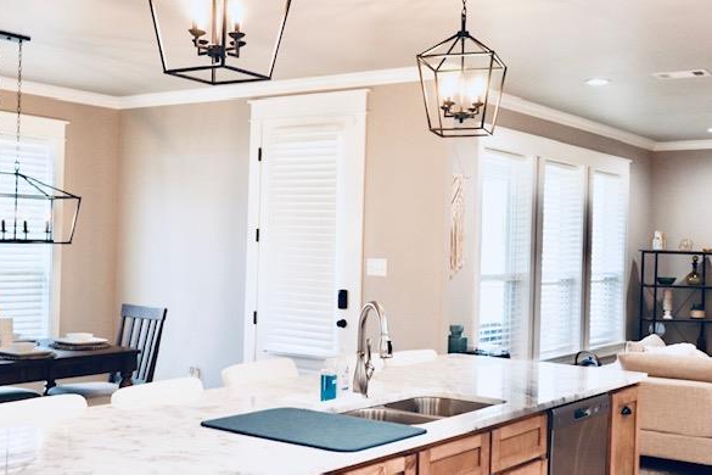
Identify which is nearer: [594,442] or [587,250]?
[594,442]

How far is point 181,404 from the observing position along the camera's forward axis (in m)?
2.87

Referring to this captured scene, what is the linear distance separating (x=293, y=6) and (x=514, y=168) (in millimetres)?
3450

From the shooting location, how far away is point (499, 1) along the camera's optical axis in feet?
13.9

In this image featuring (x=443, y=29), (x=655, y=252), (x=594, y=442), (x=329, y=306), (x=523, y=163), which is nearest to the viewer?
(x=594, y=442)

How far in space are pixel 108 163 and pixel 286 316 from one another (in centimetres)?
218

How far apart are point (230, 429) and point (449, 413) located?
3.67 feet

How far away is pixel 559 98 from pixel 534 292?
1.72 m

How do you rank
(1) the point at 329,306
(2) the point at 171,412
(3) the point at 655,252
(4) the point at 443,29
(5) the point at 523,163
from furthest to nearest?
1. (3) the point at 655,252
2. (5) the point at 523,163
3. (1) the point at 329,306
4. (4) the point at 443,29
5. (2) the point at 171,412

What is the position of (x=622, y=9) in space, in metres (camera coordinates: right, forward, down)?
(1.30, 4.32, -1.11)

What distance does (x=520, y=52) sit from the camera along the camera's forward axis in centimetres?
530

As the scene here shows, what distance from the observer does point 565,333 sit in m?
8.15

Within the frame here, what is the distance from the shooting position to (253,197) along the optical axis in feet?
21.7

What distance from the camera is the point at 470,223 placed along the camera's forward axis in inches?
262

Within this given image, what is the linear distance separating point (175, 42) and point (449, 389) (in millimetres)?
2903

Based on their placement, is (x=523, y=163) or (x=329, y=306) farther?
(x=523, y=163)

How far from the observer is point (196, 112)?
7.01 metres

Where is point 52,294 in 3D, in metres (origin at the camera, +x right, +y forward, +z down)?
(-2.40, 6.96, 0.45)

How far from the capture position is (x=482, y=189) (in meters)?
6.84

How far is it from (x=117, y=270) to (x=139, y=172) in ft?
2.84

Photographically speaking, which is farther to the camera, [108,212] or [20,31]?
[108,212]

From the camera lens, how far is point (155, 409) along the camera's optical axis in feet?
9.12

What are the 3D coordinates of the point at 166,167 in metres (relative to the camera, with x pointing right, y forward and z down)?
(-1.55, 7.18, -0.57)
